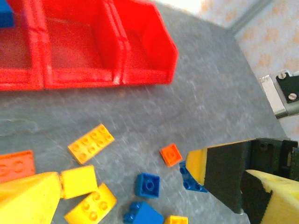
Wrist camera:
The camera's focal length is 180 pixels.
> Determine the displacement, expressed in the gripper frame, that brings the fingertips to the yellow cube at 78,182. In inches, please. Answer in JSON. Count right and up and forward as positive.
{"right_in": -3.4, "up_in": -4.1, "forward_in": 3.7}
